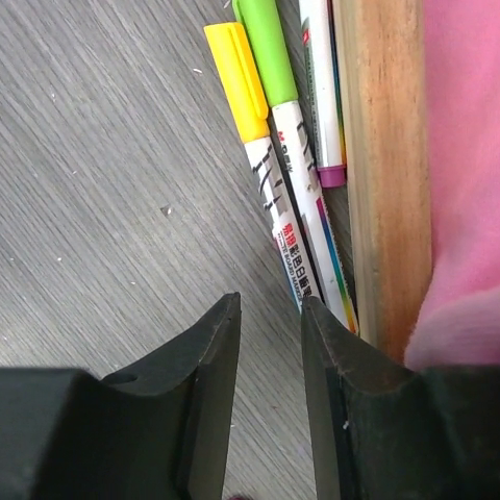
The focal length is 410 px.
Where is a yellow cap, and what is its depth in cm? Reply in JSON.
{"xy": [226, 39], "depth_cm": 13.7}
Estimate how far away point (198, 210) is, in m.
0.16
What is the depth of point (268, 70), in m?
0.14
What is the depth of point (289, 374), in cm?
18.1
